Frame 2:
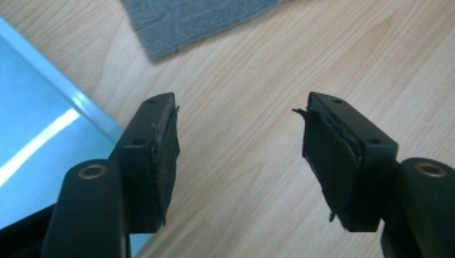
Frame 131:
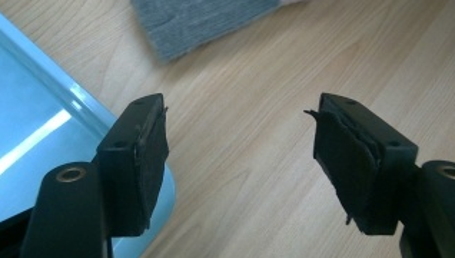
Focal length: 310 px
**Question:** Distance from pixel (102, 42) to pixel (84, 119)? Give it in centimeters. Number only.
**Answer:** 6.1

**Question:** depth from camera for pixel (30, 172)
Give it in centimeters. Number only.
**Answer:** 19.2

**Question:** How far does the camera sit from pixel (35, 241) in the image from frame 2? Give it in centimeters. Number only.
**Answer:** 6.7

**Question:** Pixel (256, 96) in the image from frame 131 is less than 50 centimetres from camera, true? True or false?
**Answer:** true

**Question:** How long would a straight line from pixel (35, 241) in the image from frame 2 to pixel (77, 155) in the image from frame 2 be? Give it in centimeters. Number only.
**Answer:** 12.9

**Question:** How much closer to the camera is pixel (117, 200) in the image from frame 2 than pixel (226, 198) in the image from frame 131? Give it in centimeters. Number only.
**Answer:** 14.4

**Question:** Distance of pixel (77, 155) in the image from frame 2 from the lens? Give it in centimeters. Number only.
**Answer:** 18.5

